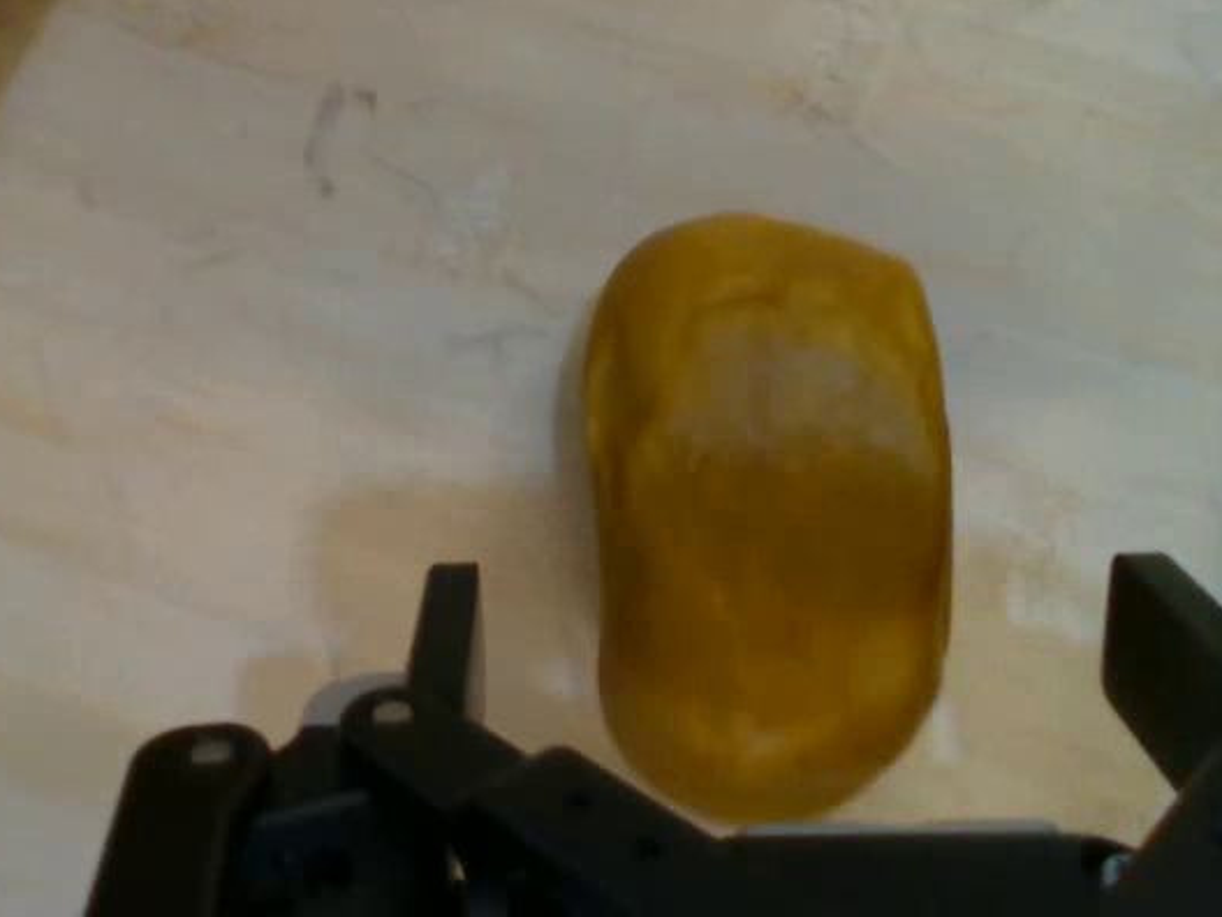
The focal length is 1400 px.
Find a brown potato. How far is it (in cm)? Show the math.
Pixel: (769, 503)
Opposite edges: (598, 528), (952, 504)
Apparent span = sqrt((952 - 598)^2 + (528 - 504)^2) = 355 px
Actual span ≈ 5.3 cm
Distance from the camera = focal length * actual span / apparent span = 1400 * 5.3 / 355 = 20.9 cm
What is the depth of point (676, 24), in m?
0.273
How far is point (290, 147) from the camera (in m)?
0.280
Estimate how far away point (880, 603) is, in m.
0.205
